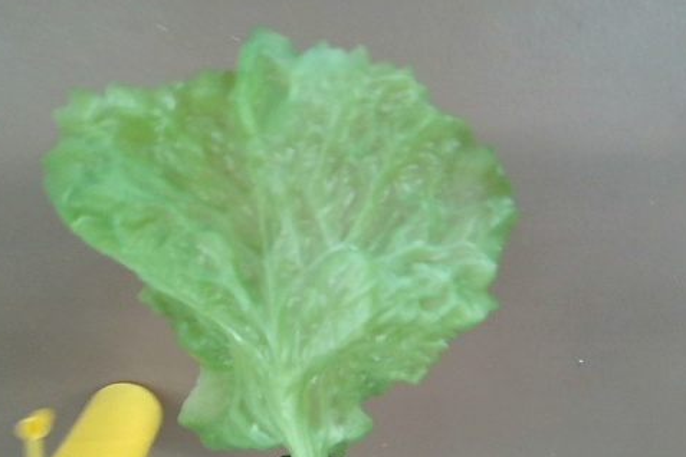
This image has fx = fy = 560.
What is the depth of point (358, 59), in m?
0.129
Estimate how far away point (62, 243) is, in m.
0.339
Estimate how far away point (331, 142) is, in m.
0.129
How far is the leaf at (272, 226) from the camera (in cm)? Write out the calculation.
Physical span ≈ 10.4 cm
Edges: (123, 86), (427, 371)
Apparent span = √((427 - 123)² + (371 - 86)²) = 417 px
Distance from the camera = focal length · physical span / apparent span = 560 · 10.4 / 417 = 14.0 cm
